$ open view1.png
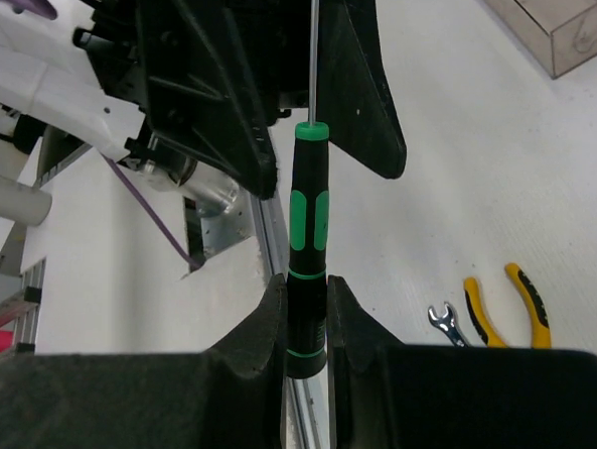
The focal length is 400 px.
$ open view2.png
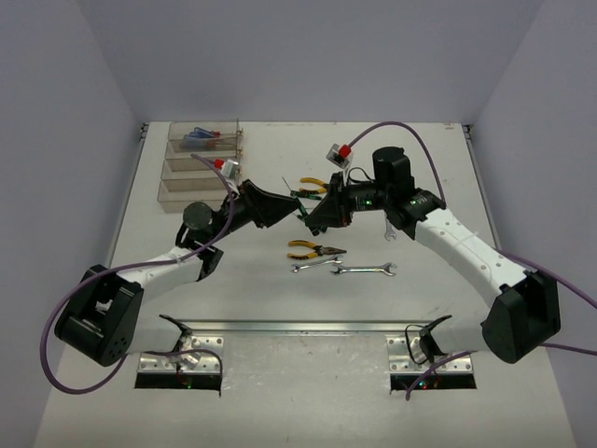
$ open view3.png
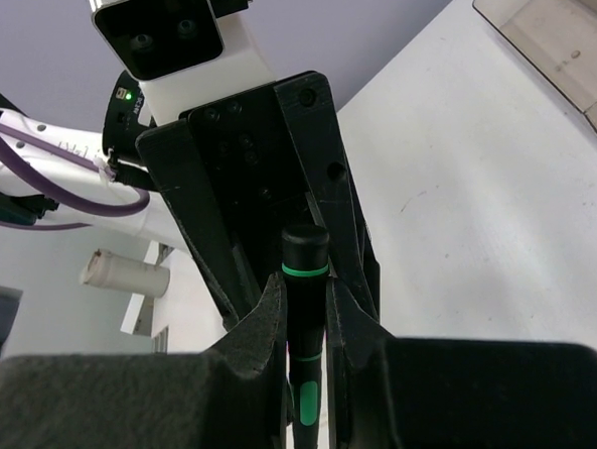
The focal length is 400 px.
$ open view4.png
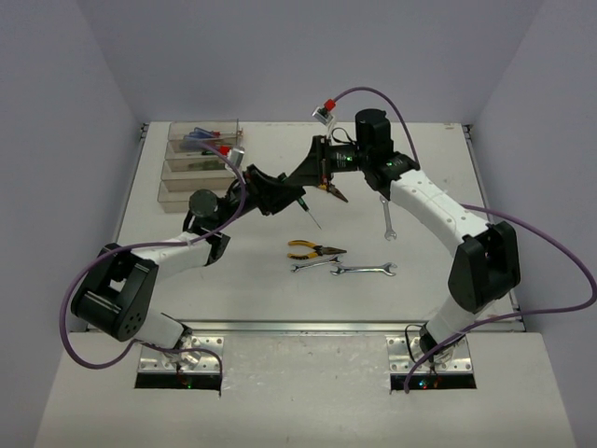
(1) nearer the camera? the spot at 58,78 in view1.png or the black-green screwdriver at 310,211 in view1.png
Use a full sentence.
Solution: Of the spot at 58,78 in view1.png and the black-green screwdriver at 310,211 in view1.png, the camera is closer to the black-green screwdriver at 310,211 in view1.png.
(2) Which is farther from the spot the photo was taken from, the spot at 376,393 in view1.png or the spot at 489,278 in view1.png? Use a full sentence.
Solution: Comparing the spot at 489,278 in view1.png and the spot at 376,393 in view1.png, the more distant object is the spot at 489,278 in view1.png.
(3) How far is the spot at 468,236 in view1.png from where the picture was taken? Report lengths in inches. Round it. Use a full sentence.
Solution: The distance from the camera to the spot at 468,236 in view1.png is 15 in.
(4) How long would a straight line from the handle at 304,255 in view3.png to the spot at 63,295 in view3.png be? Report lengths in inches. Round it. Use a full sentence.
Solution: The spot at 63,295 in view3.png lies at a distance from the handle at 304,255 in view3.png of about 51 in.
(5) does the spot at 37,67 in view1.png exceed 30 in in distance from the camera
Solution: no
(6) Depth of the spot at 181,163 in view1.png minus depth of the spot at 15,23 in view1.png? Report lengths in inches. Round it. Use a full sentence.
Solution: The spot at 181,163 in view1.png sits deeper in the scene than the spot at 15,23 in view1.png, by 8 in.
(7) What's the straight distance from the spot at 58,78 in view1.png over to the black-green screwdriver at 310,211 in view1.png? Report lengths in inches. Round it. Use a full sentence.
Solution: From the spot at 58,78 in view1.png to the black-green screwdriver at 310,211 in view1.png it is 15 in.
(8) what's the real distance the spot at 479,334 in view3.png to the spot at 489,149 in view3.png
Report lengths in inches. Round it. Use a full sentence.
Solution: The distance of the spot at 479,334 in view3.png from the spot at 489,149 in view3.png is about 8 in.
